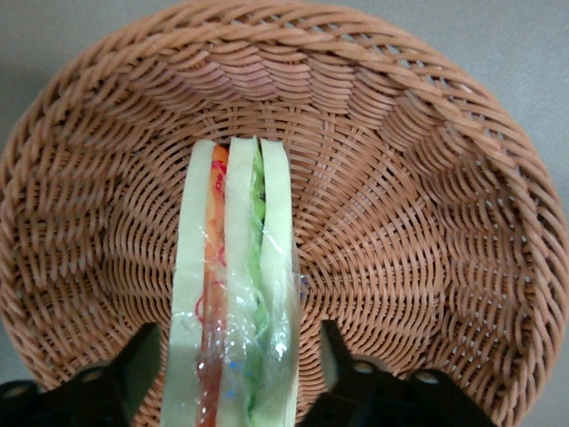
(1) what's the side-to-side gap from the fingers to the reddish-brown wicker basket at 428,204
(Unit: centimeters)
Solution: Probably 8.9 centimeters to the right.
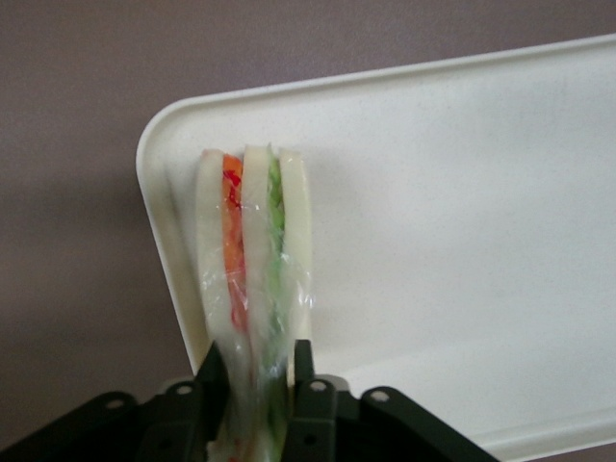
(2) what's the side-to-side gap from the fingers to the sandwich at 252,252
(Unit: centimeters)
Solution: Probably 1.1 centimeters to the left.
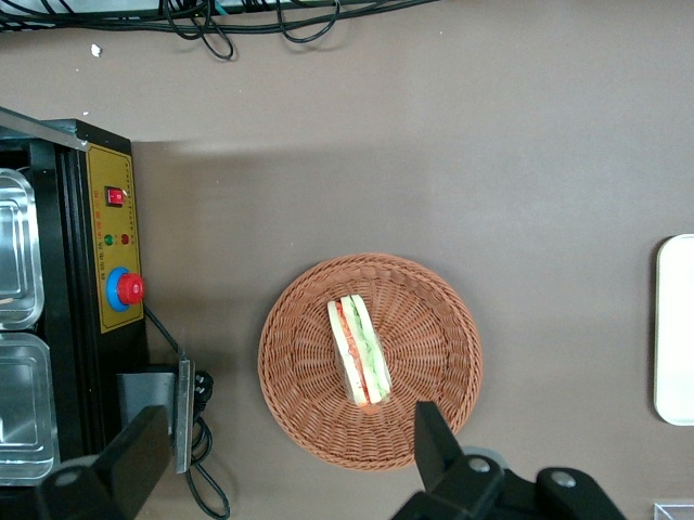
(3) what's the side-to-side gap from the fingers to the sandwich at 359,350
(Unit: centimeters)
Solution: Probably 2.6 centimeters to the right.
